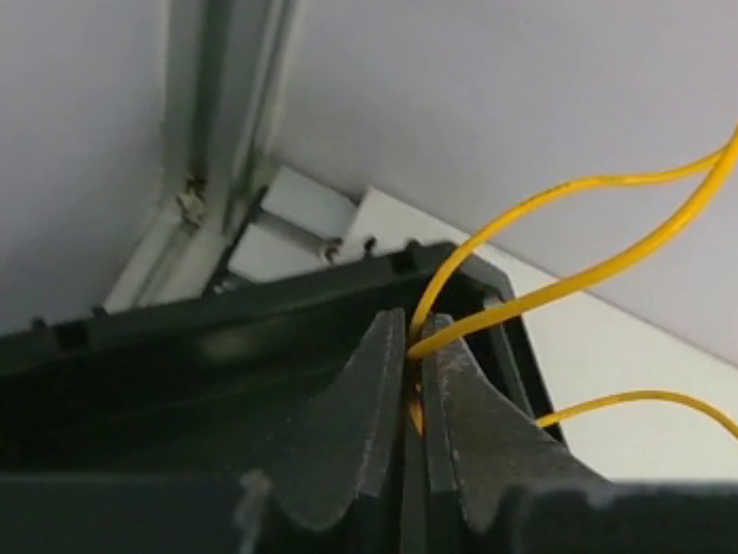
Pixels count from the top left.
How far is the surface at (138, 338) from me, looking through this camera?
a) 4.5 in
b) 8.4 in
b) 8.4 in
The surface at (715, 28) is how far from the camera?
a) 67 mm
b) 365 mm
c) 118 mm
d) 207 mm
d) 207 mm
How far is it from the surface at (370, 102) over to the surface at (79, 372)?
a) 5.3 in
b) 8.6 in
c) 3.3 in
a) 5.3 in
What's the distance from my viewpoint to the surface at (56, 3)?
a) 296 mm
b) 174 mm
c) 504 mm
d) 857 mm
b) 174 mm
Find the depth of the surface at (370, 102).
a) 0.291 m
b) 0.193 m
a) 0.291 m
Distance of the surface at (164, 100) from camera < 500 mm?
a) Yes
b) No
a) Yes
